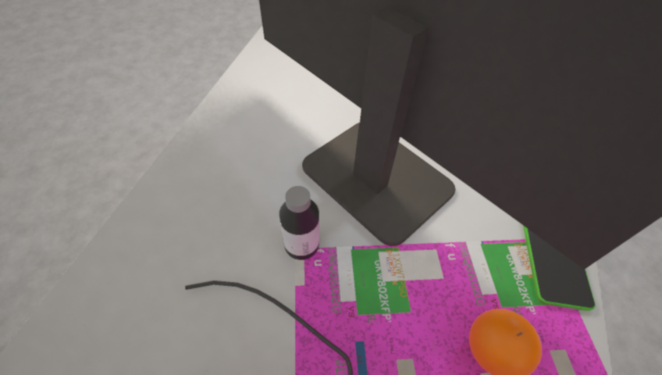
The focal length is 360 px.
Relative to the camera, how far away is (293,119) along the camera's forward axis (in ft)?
2.24

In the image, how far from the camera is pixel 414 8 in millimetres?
366

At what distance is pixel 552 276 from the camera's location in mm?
498

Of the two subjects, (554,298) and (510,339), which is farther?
(554,298)

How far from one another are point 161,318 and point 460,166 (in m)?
0.42

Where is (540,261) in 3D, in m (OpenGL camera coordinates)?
(0.299, -0.105, -0.511)

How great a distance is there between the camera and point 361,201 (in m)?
0.56

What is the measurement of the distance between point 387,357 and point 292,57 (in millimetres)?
466

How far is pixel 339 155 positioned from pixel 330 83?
0.12m

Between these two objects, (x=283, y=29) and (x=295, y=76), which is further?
(x=295, y=76)

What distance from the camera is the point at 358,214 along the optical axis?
1.797 ft

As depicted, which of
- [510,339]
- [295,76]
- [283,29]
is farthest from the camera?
[295,76]

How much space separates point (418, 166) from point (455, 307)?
236 mm

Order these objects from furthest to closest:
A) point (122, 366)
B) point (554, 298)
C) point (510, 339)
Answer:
point (554, 298)
point (122, 366)
point (510, 339)

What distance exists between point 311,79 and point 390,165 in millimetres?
323

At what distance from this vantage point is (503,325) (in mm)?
398

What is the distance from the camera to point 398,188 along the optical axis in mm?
579

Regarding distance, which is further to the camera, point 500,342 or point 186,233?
point 186,233

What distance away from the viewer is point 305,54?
1.820 feet

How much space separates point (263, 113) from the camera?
68.9 centimetres

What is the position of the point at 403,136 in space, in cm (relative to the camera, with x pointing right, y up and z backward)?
(9.8, 7.0, -48.7)

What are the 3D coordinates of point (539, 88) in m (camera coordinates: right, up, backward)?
(0.183, 0.087, -0.315)

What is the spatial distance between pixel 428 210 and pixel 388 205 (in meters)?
0.06
